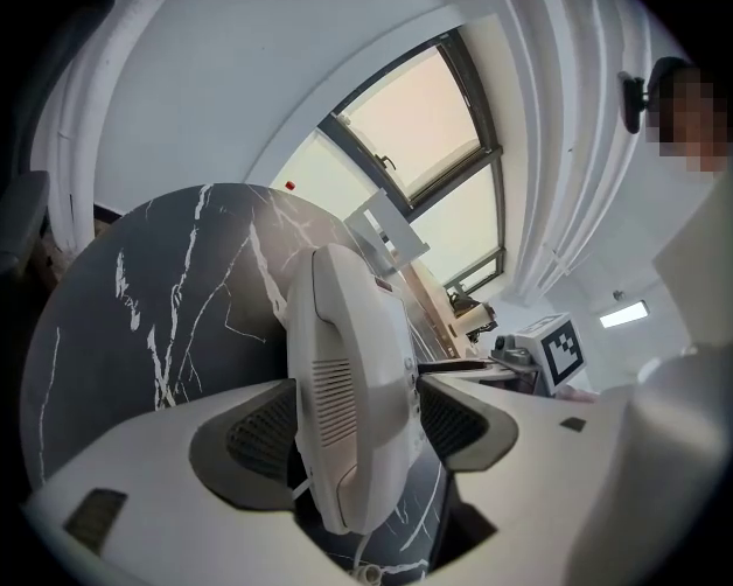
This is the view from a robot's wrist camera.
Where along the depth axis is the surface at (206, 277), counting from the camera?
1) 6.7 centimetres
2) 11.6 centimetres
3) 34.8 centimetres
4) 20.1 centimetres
2

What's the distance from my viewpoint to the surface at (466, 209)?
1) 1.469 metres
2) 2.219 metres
1

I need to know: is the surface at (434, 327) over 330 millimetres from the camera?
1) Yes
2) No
1

